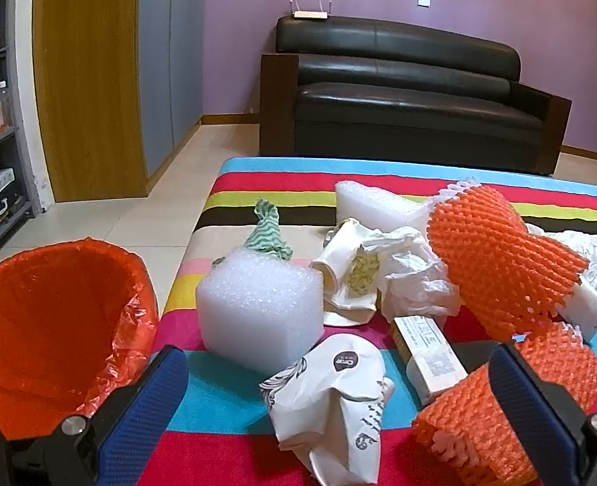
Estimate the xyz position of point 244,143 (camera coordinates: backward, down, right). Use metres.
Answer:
(-2.059, -0.575, -0.321)

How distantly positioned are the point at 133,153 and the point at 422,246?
4.479ft

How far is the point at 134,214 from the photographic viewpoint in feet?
4.306

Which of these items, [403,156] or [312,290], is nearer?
[312,290]

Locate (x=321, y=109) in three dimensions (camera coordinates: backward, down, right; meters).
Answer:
(-1.689, -0.648, 0.100)

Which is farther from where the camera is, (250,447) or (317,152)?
(317,152)

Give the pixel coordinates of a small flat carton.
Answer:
(429, 360)

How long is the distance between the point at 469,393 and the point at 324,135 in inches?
67.30

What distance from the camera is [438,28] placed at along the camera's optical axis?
211.3cm

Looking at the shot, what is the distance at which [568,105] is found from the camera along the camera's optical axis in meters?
1.647

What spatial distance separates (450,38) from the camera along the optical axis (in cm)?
202.8

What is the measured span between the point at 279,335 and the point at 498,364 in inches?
5.21

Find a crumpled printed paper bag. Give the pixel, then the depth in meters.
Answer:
[335,419], 0.164 meters

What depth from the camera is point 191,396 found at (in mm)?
209

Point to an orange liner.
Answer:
(29,330)

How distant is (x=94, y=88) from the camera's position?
117.7 cm

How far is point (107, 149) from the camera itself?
1314mm

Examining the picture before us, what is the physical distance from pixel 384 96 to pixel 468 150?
22.16 inches

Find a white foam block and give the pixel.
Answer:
[258,316]

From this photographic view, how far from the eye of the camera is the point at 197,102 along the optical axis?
86.90 inches
